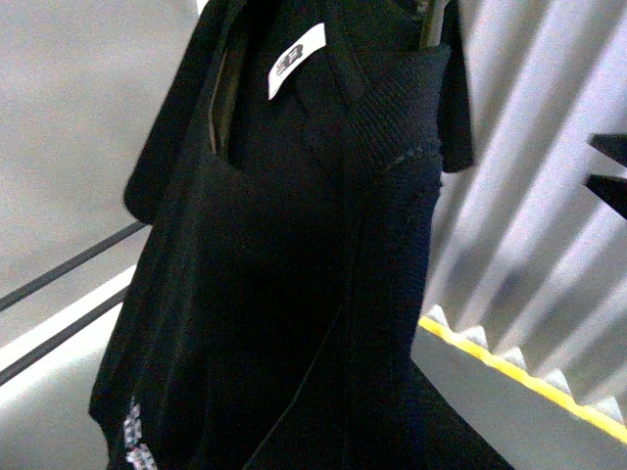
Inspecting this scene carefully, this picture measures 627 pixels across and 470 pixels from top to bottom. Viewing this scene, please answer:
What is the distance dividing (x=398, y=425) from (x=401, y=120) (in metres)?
0.050

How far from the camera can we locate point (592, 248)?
1054 mm

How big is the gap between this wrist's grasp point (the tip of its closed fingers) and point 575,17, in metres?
0.998

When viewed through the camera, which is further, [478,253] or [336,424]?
[478,253]

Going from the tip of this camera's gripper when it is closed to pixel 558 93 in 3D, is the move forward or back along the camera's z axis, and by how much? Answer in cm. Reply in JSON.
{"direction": "forward", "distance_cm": 79.1}

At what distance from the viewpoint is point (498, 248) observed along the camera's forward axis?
1.206 meters

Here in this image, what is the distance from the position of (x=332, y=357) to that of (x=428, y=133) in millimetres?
44

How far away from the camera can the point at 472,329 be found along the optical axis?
1511 mm

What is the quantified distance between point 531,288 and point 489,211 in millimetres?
291

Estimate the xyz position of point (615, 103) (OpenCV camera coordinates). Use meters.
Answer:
(0.655, -0.298, 0.839)

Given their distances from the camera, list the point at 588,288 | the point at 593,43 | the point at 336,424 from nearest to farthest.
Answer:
1. the point at 336,424
2. the point at 593,43
3. the point at 588,288

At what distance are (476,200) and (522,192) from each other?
129 millimetres

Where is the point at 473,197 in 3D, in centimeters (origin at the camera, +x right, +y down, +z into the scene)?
(47.5, -12.9, 115.4)

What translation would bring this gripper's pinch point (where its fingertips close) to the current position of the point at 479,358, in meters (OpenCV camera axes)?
(0.616, 0.427, 1.362)

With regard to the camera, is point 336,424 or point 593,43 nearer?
point 336,424

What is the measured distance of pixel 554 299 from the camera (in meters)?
1.229

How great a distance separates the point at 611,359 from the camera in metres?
1.152

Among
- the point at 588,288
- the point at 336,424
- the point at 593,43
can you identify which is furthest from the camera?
the point at 588,288

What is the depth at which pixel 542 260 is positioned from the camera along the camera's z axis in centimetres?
114.8

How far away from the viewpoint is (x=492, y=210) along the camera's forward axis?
1144 mm

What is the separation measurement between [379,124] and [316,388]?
0.047 metres

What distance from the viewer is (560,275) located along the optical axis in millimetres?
1140

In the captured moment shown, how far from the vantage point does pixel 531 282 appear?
1.204 metres

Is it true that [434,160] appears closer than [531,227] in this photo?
Yes

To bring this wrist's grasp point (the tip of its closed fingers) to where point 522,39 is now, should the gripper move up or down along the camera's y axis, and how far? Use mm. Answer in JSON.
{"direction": "up", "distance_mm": 473}

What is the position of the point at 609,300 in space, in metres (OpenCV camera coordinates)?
(0.798, 0.160, 1.042)

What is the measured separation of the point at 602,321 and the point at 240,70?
4.359 feet
